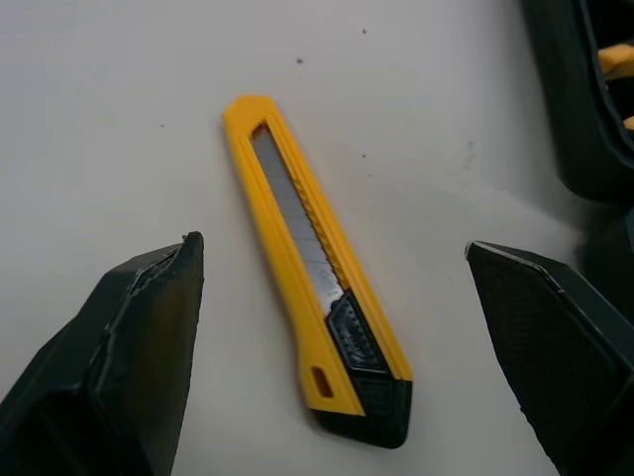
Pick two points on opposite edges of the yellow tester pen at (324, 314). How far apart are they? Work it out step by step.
Physical span ≈ 15.1 cm
Edges: (227, 108), (387, 447)
Span in the image = √((387 − 227)² + (447 − 108)²) = 375 px
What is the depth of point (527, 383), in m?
0.076
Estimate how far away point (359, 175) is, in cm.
16.5
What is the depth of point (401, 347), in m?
0.135
